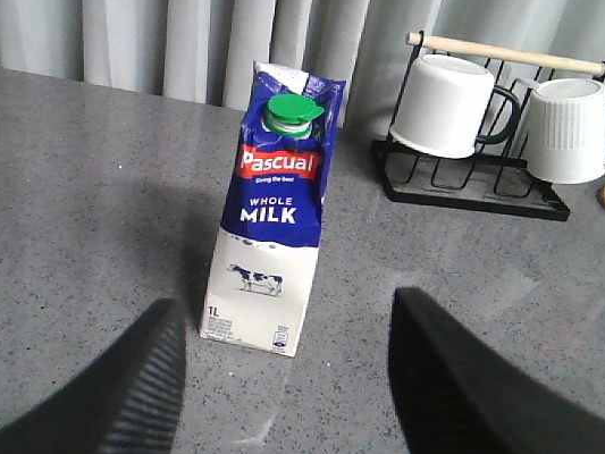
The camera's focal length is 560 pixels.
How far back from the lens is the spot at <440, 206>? 66.6 cm, roughly.
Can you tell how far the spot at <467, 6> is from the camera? The depth is 73.2 cm.
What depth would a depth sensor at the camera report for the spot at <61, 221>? Looks like 51.1 cm.
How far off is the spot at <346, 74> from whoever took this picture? That's 77.6 cm.
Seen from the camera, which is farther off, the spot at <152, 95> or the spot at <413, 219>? It would be the spot at <152, 95>.
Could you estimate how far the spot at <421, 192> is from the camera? The camera is 67.5 cm from the spot at <421, 192>.
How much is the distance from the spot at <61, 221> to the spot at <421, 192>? Somewhere around 40.1 cm.
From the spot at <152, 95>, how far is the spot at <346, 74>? They're about 27.3 cm apart.
